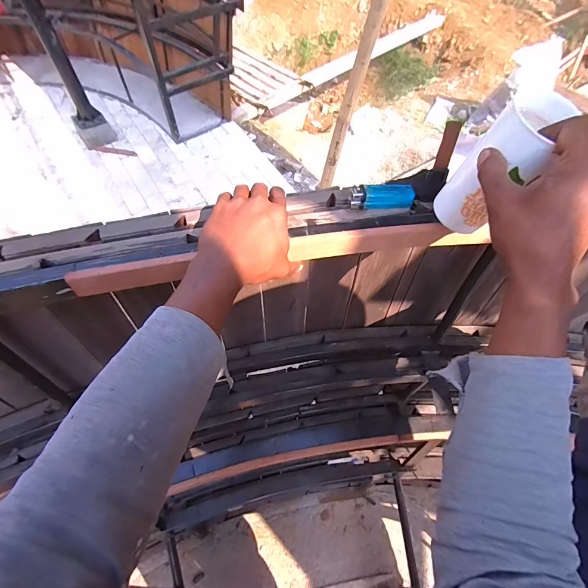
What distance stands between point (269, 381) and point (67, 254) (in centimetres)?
40.5

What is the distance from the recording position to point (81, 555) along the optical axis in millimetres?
186

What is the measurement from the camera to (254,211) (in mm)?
364

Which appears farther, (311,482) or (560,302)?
(311,482)

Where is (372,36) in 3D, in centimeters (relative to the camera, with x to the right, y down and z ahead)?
(32.7, -108.0, 142.7)

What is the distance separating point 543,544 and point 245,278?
0.319 metres

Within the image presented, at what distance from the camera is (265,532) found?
1.139 meters

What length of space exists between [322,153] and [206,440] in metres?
2.260

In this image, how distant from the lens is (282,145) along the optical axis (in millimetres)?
2560

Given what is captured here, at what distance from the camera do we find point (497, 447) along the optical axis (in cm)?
26.3

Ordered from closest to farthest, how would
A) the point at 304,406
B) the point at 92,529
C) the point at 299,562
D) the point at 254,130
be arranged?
the point at 92,529 < the point at 304,406 < the point at 299,562 < the point at 254,130

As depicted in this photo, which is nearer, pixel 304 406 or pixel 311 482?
pixel 304 406

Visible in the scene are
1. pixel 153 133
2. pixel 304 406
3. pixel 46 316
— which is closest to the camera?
pixel 46 316

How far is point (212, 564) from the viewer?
108.8cm

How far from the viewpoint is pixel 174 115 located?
83.70 inches

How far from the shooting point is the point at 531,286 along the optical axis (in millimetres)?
264

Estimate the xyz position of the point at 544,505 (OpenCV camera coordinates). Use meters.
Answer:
(0.185, 0.157, 0.243)

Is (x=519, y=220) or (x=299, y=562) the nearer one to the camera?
(x=519, y=220)

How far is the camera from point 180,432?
25.8cm

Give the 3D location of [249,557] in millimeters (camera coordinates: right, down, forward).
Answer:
(-150, 883, 1101)

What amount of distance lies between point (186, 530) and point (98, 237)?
1.138m

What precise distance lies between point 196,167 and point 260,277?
6.563ft

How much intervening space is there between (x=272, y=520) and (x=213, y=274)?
1.161 meters
